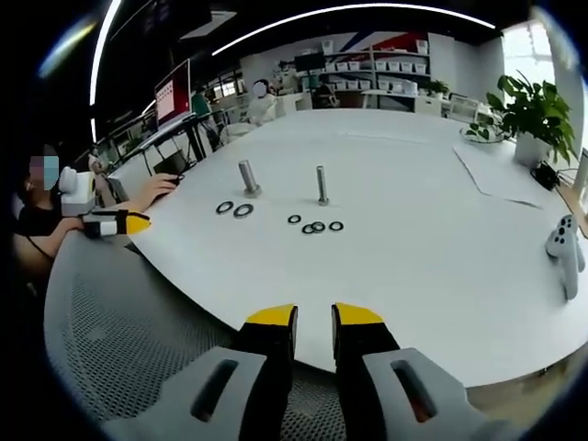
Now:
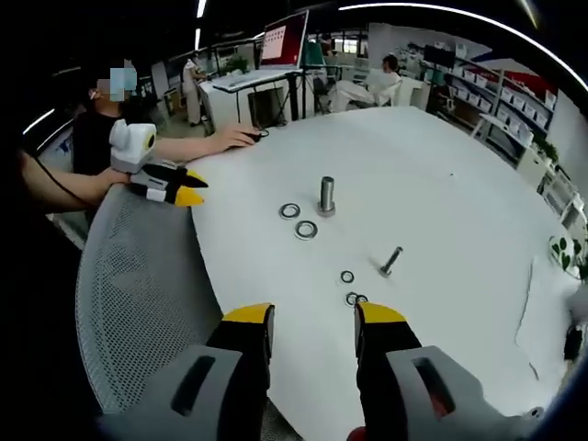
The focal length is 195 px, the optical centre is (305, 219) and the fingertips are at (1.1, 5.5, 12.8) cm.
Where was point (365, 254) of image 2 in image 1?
[300, 200]
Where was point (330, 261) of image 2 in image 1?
[274, 218]
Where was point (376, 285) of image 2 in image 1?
[321, 212]
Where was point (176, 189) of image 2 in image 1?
[125, 218]
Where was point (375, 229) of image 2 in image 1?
[299, 184]
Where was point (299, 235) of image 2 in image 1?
[239, 216]
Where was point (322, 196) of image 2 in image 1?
[245, 179]
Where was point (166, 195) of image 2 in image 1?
[117, 226]
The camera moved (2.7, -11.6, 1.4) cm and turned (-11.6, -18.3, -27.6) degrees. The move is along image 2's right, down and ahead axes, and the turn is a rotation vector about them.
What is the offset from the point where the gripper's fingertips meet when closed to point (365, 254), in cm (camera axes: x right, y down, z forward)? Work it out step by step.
Same point in image 1: (300, 200)
Lens distortion: small
Corrected for the turn = (300, 200) rotated by (11.6, 18.3, 27.6) degrees = (383, 174)
Parallax in y = 174 - 254 = -80 px
Pixels from centre = 174 - 219 = -45 px
Depth = (focal length × move down - pixels from centre × move ahead) / parallax = (195 × (-11.6) - (-45) × 1.4) / (-80) = (-2262 - (-63)) / (-80) = -2199 / (-80) = 27.5 cm
Right of the camera ≈ 8.9 cm
Down from the camera ≈ 5.1 cm
From the fingertips = (right, down, depth) - fingertips = (8.9, 5.1, 27.5) - (1.1, 5.5, 12.8) = (7.8, -0.4, 14.7) cm
Between the fingers? no
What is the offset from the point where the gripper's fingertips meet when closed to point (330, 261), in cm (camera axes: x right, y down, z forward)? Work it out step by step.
Same point in image 1: (274, 218)
Lens distortion: small
Corrected for the turn = (274, 218) rotated by (11.6, 18.3, 27.6) degrees = (348, 179)
Parallax in y = 179 - 261 = -82 px
Pixels from centre = 179 - 219 = -40 px
Depth = (focal length × move down - pixels from centre × move ahead) / parallax = (195 × (-11.6) - (-40) × 1.4) / (-82) = (-2262 - (-56)) / (-82) = -2206 / (-82) = 26.9 cm
Right of the camera = (x - centre x) × depth / focal length = (330 - 305) × 26.9 / 195 = 3.4 cm
Down from the camera = (y - centre y) × depth / focal length = (261 - 219) × 26.9 / 195 = 5.8 cm
From the fingertips = (right, down, depth) - fingertips = (3.4, 5.8, 26.9) - (1.1, 5.5, 12.8) = (2.3, 0.3, 14.1) cm
Between the fingers? no
